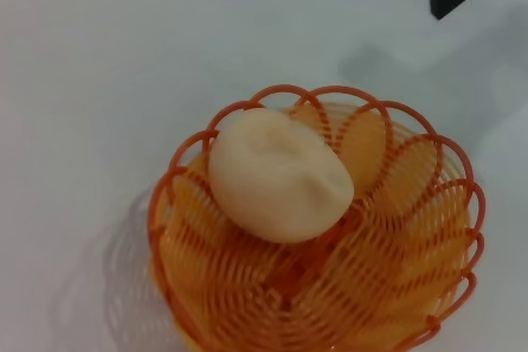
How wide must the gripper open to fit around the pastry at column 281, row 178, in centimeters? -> ~6.7 cm
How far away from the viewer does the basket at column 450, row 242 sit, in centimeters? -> ~34.2 cm
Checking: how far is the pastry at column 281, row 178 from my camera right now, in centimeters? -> ~30.9 cm
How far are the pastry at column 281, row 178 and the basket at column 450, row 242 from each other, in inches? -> ~3.6 in
